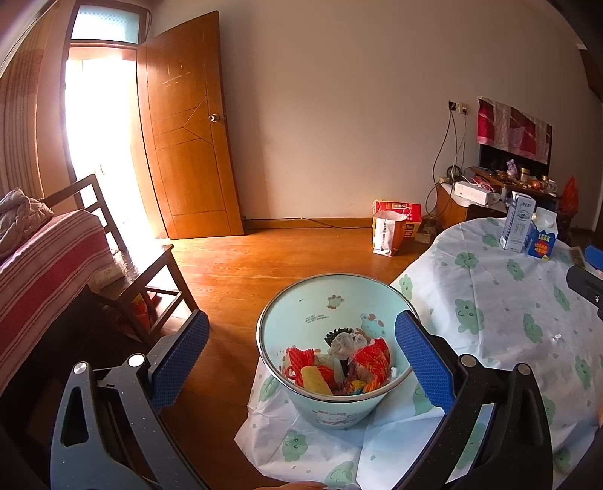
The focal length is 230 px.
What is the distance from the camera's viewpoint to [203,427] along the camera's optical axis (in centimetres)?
61.2

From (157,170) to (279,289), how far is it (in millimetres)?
1458

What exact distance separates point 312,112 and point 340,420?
5.573 ft

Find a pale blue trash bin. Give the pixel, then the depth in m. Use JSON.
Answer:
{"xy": [302, 302], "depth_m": 0.384}

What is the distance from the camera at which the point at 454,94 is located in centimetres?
118.6

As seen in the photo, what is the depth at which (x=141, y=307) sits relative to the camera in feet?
3.53

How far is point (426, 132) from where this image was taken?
139.2 cm

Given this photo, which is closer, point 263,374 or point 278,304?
point 278,304

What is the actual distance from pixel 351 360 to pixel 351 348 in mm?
20

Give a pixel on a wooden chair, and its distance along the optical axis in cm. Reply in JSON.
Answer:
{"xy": [145, 276], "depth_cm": 73.5}

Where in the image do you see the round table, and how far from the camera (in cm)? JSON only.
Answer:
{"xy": [490, 302], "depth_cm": 25.9}

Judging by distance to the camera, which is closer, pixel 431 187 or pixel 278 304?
pixel 278 304

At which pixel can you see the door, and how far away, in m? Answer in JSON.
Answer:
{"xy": [185, 128], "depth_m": 1.442}

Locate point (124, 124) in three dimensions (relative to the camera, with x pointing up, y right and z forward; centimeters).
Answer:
(113.7, -163.9, 144.6)

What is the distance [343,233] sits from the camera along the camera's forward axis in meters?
1.77

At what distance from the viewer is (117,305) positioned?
1.952ft

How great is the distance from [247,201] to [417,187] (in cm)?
138.5

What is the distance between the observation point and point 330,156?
1.61 m

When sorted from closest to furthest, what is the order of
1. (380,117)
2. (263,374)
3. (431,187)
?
(263,374), (380,117), (431,187)

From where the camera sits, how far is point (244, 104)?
145.7 centimetres

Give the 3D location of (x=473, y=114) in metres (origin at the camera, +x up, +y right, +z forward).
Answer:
(1.036, 1.332, 1.209)

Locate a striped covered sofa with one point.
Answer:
(42, 271)
